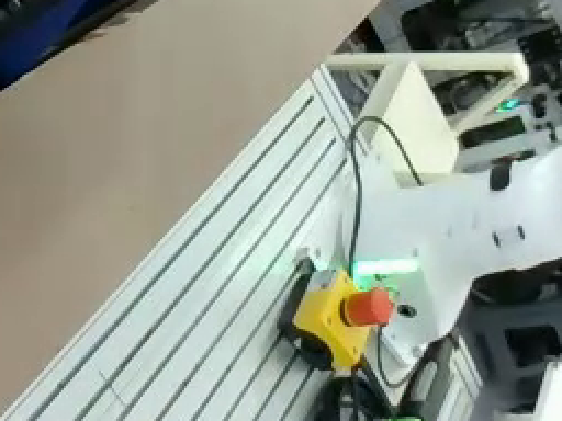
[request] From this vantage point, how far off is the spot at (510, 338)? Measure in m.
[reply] 2.808 m
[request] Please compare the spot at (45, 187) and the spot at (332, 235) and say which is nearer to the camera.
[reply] The spot at (45, 187)
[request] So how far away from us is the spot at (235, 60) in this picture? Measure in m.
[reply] 0.611 m
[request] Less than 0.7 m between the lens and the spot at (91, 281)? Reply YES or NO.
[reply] YES
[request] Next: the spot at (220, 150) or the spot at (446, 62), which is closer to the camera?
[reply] The spot at (220, 150)
